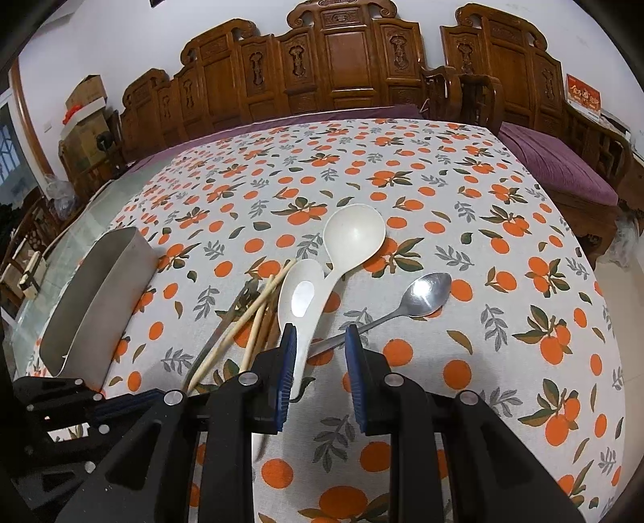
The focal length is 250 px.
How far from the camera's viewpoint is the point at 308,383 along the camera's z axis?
0.505ft

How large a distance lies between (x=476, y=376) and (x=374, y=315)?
89 mm

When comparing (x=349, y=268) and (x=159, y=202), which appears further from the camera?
(x=159, y=202)

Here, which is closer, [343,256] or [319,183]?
[343,256]

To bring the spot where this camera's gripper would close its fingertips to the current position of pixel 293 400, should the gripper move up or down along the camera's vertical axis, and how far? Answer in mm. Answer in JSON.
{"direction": "down", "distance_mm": 48}

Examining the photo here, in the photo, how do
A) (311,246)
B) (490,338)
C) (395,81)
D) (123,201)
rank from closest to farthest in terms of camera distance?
(490,338), (311,246), (123,201), (395,81)

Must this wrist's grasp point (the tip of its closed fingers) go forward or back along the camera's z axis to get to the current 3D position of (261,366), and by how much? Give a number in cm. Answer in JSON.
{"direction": "back", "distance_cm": 4.3}

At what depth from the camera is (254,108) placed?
1.064 m

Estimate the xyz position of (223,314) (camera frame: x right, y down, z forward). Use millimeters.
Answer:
(-84, 37, 202)

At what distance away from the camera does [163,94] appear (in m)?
1.064

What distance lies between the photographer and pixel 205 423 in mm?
61

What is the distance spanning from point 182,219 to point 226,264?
0.519 ft

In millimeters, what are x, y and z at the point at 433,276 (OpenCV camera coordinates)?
(81, 3, 166)

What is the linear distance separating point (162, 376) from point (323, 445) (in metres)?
0.146

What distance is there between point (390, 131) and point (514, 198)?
27.8cm

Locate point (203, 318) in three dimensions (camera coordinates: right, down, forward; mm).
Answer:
(-106, 42, 203)

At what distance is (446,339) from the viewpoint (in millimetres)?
155

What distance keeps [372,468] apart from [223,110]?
152.6cm

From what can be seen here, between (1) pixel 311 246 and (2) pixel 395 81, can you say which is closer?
(1) pixel 311 246

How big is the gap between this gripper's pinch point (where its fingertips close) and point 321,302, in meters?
0.048

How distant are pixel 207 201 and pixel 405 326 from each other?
1.086 feet

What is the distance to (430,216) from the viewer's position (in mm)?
239

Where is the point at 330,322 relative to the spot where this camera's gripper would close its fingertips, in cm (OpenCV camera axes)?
(0.6, 0.2, 5.2)

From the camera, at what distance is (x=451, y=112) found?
46.8cm

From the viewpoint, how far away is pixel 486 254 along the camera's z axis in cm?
19.5

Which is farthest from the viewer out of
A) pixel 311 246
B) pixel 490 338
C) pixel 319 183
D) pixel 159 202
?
pixel 159 202

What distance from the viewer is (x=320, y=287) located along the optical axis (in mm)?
187
